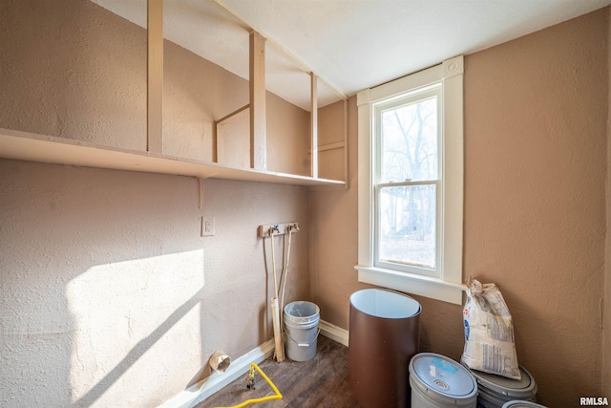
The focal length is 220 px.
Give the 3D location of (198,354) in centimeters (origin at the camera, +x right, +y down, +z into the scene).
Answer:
(-67, 94, 136)

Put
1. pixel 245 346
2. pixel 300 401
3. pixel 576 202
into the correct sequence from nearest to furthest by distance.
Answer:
1. pixel 576 202
2. pixel 300 401
3. pixel 245 346

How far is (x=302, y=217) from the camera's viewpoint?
209 centimetres

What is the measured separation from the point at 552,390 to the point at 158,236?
228cm

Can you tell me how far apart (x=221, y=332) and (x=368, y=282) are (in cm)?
116

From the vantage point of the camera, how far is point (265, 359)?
1.69 meters

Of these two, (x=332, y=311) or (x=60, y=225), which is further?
(x=332, y=311)

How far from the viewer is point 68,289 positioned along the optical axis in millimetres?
948

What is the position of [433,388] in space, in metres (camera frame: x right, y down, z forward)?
(0.61, 0.88, 1.03)

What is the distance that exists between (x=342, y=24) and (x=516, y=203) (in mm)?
1401

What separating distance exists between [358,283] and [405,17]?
181 cm

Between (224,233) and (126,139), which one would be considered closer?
(126,139)

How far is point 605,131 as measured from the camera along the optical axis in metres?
1.04

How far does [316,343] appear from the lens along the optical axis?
73.1 inches

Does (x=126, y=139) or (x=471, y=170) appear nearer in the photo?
(x=126, y=139)

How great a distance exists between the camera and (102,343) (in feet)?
3.39

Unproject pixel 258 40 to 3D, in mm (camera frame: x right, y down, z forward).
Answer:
(-259, -894, 1189)

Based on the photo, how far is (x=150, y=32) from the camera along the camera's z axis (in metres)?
0.78

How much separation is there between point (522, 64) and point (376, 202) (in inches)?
45.8

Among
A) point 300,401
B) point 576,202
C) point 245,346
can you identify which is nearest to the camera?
point 576,202

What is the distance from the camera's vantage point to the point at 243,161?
1.61m

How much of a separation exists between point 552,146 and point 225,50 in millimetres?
1931

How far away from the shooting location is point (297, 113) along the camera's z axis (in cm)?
209
